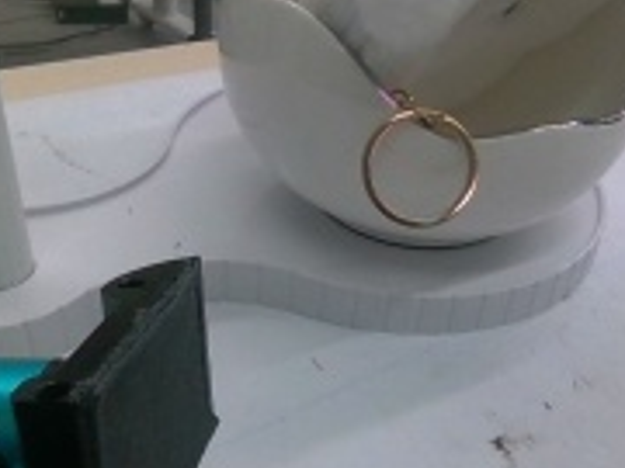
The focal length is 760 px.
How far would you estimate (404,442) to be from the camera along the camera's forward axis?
199 millimetres

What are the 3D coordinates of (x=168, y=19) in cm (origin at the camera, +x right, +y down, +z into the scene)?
(-35.6, -53.7, 199.3)

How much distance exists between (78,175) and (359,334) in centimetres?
11.7

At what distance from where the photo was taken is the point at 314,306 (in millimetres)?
236

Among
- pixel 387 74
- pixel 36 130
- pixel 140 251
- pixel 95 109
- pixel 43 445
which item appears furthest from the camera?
pixel 95 109

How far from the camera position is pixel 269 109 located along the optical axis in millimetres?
220

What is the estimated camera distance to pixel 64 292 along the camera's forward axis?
8.68 inches

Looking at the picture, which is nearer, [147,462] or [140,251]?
[147,462]

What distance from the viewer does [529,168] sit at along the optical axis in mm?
204

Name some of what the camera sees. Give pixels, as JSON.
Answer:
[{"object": "ring", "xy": [421, 168]}]

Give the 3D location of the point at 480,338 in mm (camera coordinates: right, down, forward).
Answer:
(54, 33, 236)

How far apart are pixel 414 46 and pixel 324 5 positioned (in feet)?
0.10

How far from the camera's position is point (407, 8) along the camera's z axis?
0.566 feet

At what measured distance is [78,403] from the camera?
0.240 ft

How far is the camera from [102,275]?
0.745 ft

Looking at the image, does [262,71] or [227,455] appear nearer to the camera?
[227,455]

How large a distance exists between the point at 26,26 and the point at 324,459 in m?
2.07

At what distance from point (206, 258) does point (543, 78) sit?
0.14 meters
